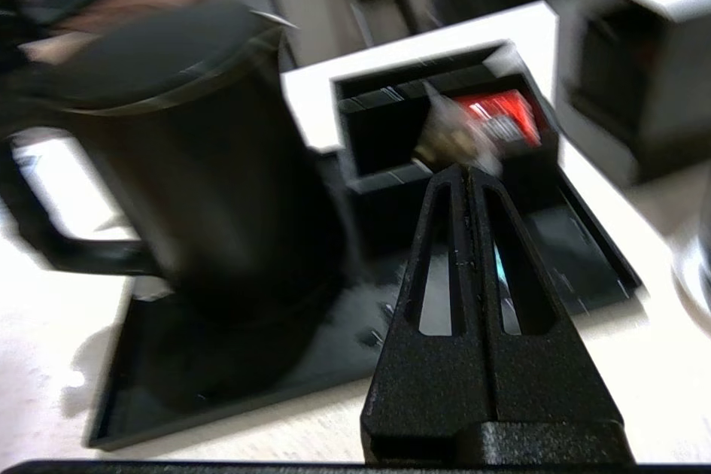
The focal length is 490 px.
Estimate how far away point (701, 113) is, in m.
0.351
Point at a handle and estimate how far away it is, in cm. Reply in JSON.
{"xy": [2, 113], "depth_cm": 25.2}
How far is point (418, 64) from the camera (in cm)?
42.0
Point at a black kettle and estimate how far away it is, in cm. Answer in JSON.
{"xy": [162, 96], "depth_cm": 23.2}
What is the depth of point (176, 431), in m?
0.295
